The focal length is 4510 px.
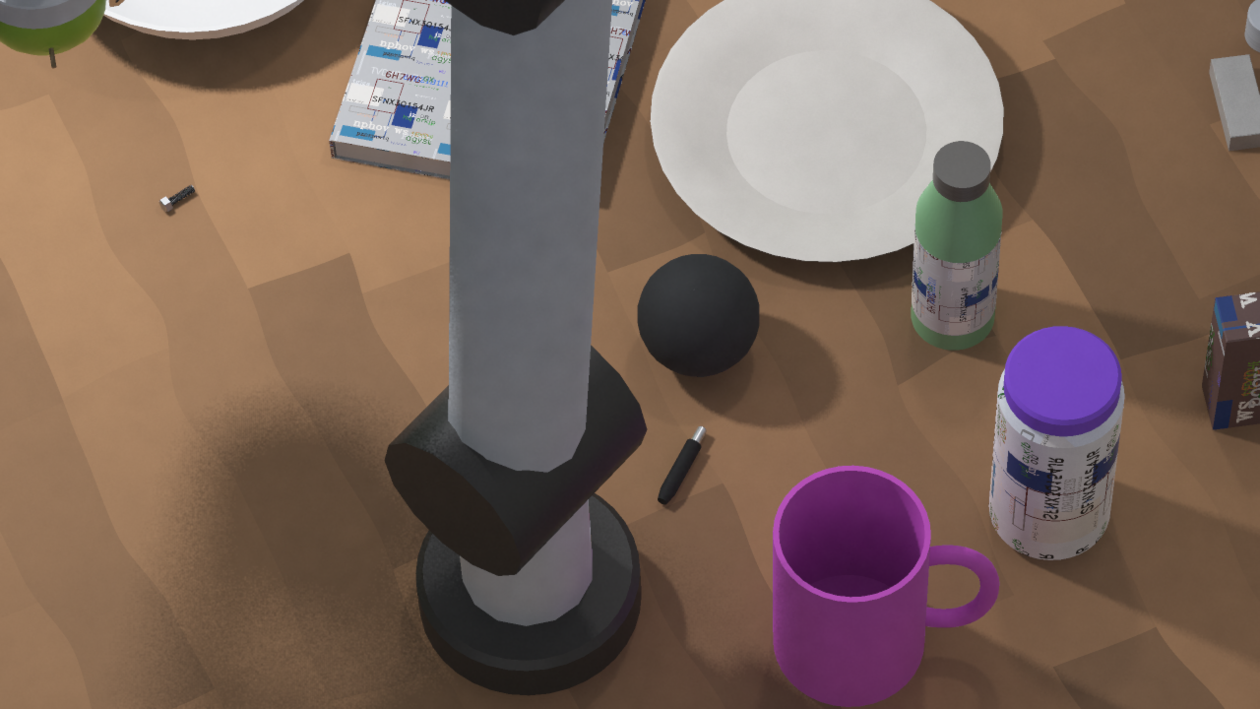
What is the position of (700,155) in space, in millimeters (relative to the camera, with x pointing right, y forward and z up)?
(39, 2527, 112)

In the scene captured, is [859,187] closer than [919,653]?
No

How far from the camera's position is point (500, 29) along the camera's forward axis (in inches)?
72.05

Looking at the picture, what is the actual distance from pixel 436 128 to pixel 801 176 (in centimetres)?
20.7

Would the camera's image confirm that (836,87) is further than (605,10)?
Yes

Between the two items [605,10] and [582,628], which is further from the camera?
[582,628]

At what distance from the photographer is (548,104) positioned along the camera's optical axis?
191.7cm

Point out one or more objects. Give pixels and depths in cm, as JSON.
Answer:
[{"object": "jar", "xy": [1056, 443], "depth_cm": 229.1}, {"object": "plug", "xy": [681, 466], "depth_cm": 242.2}]

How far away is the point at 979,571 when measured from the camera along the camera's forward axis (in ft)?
7.530

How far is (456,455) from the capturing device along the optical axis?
7.224 ft

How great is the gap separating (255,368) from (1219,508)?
1.737ft

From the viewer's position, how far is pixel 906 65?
2562 millimetres

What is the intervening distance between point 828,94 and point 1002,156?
10.6 centimetres

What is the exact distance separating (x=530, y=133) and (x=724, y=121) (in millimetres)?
622

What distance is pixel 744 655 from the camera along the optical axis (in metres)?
2.369

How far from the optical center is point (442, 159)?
2.522 metres

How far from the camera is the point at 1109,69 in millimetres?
2565

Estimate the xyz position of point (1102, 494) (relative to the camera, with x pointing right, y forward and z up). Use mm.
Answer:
(246, 2350, -73)
